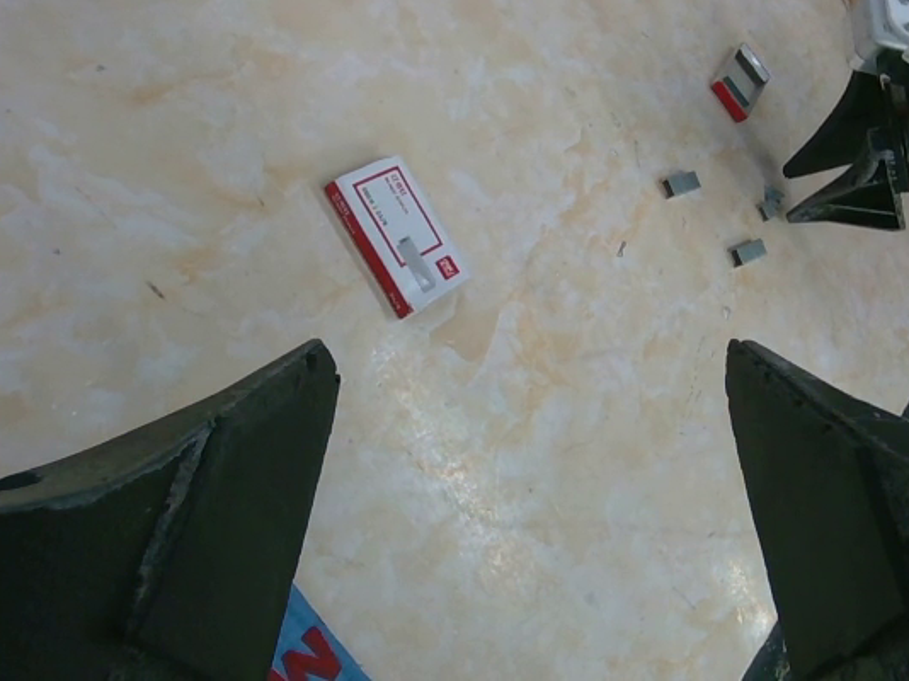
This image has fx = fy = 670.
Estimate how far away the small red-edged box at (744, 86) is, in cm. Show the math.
Actual size ≈ 3.7 cm
Opposite edges: (725, 67), (756, 98)
Apparent size = sqrt((756 - 725)^2 + (98 - 67)^2) = 44 px
Depth = focal length * actual size / apparent size = 670 * 3.7 / 44 = 56.3 cm
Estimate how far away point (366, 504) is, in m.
0.27
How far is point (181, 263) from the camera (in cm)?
25.6
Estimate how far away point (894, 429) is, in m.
0.09
